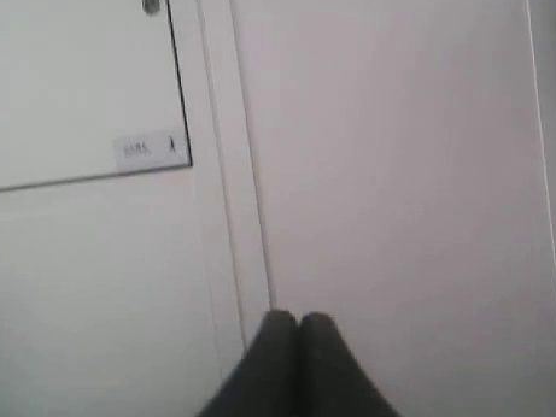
Q1. Report the depth value at pixel (479, 88). Give it in metres. Use a full sentence.
A1. Pixel (479, 88) has a depth from the camera of 1.034 meters.

Q2. How far off is pixel (116, 374) from pixel (408, 116)? Give it in metres. Use a full sentence.
A2. Going straight from pixel (408, 116) to pixel (116, 374) covers 0.772 meters.

Q3. Tell me whether pixel (478, 347) is closer to the camera than pixel (255, 352). (yes/no)
A3. no

Q4. what is distance of pixel (408, 116) to the camera
Give it in metres. Use a full sentence.
A4. From the lens, pixel (408, 116) is about 1.062 meters away.

